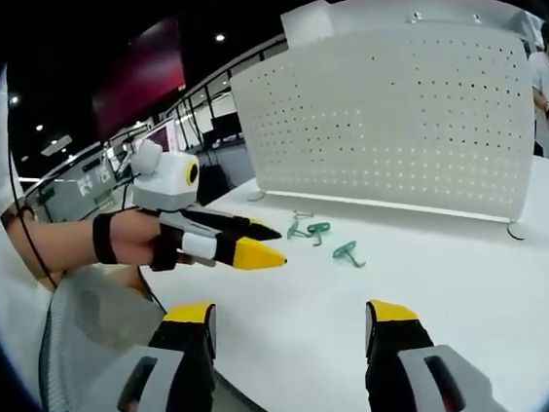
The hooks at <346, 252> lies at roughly 304 millimetres from the camera.
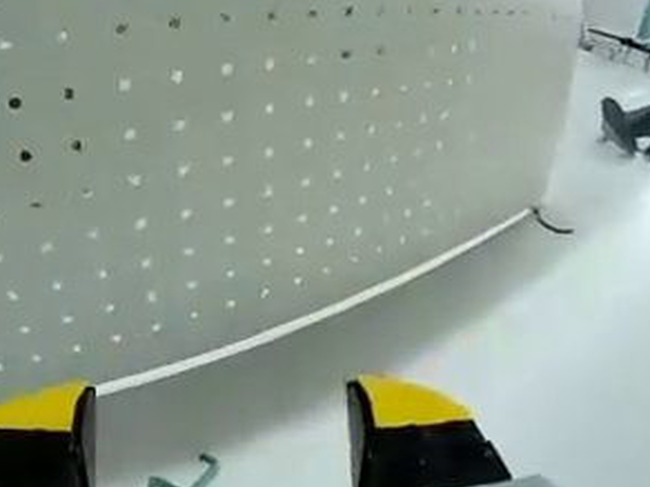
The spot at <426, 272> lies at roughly 430 millimetres from the camera.
